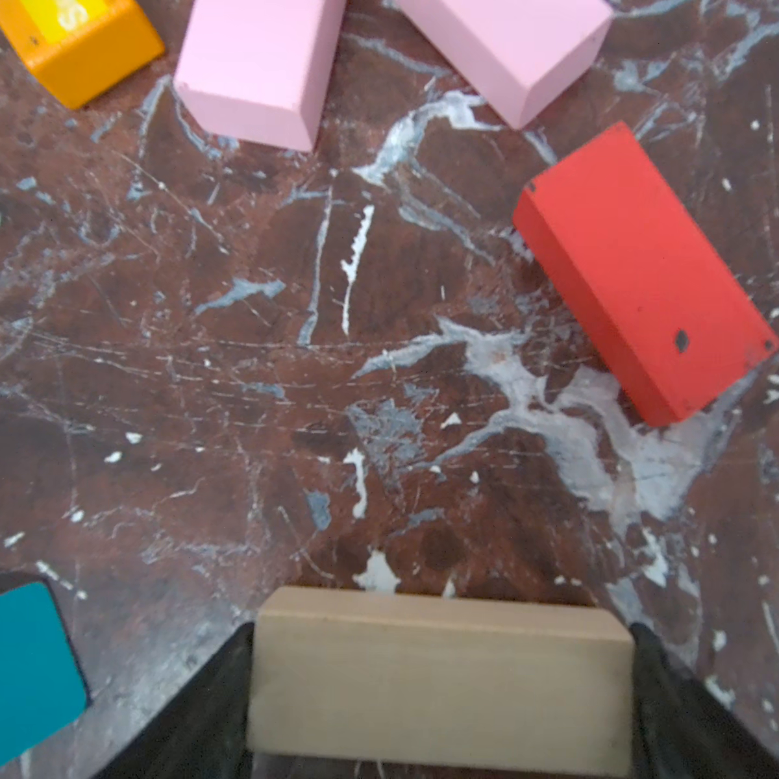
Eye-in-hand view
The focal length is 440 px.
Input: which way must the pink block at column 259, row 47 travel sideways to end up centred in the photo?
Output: Right
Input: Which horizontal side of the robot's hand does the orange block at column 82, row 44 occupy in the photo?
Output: Left
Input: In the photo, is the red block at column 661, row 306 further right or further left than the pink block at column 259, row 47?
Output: Right
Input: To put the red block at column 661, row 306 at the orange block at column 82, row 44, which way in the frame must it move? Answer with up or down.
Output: Up
